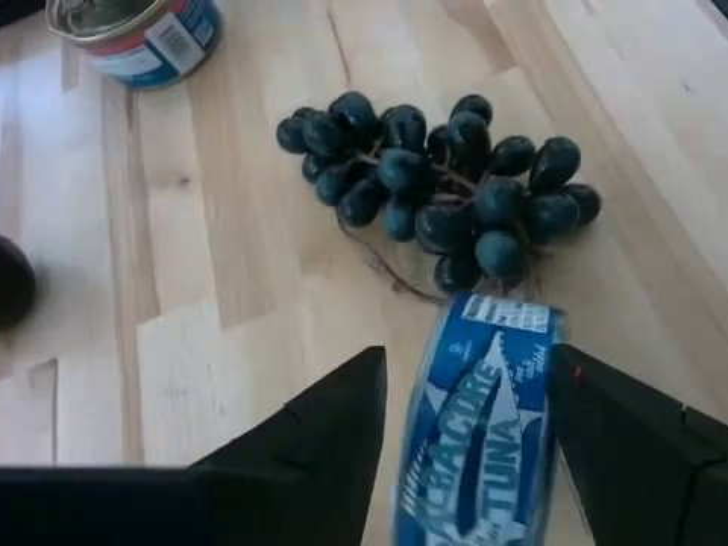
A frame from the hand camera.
[request] Starting at the camera, which would the arm touch after the longer straight move, the upright tuna can located at <137, 28> or the blue tuna can located at <480, 408>?
[reply] The upright tuna can
[request] If the upright tuna can located at <137, 28> were pushed straight away from the blue tuna can located at <480, 408>, which way would it move from the camera's view, right or left?
[reply] Left
